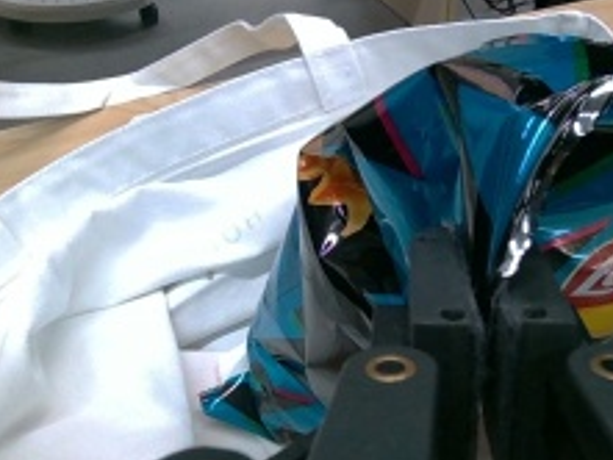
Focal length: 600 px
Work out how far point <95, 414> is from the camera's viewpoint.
approx. 228 mm
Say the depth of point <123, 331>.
approx. 262 mm
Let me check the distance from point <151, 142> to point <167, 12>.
approx. 1665 mm
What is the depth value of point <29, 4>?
approx. 1657 mm
